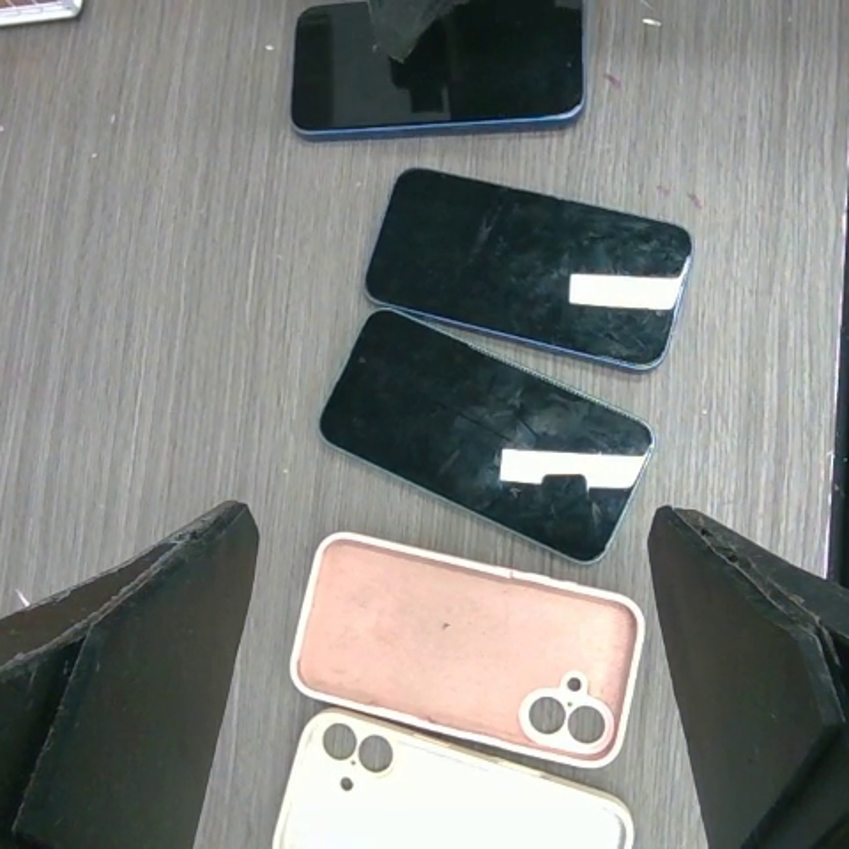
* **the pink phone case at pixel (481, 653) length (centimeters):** 15.4
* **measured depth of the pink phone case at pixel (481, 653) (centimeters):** 34.5
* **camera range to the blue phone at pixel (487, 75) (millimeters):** 374
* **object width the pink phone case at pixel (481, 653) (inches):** 3.0
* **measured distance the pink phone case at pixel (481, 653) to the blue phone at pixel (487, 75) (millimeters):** 276
